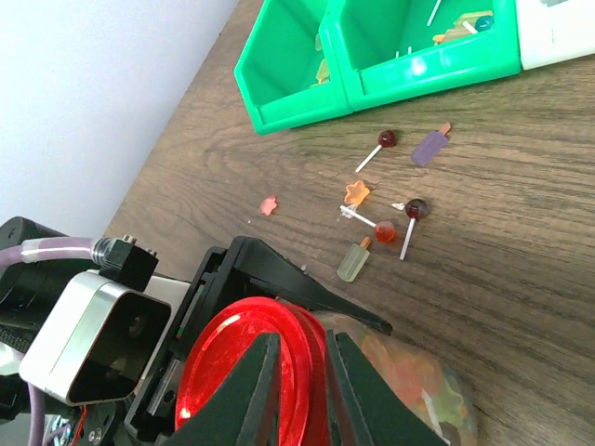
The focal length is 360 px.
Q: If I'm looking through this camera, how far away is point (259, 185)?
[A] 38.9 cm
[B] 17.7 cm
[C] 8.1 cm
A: A
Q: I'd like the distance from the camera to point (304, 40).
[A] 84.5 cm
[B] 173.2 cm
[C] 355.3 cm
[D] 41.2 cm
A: D
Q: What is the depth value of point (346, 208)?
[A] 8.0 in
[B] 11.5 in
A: B
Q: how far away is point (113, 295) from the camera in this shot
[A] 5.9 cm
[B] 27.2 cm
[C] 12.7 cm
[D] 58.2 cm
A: C
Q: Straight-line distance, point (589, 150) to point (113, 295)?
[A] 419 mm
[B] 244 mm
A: B
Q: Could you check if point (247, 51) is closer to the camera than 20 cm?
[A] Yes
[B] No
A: B
